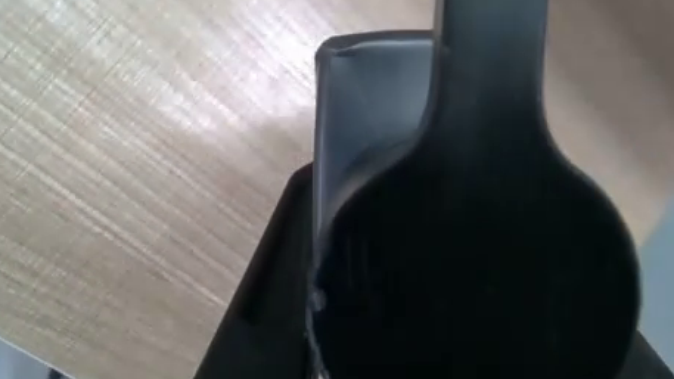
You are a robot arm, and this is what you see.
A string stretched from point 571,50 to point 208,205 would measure 8.9 in.
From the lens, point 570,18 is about 11.1 in away.
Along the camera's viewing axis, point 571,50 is 11.1 in out.
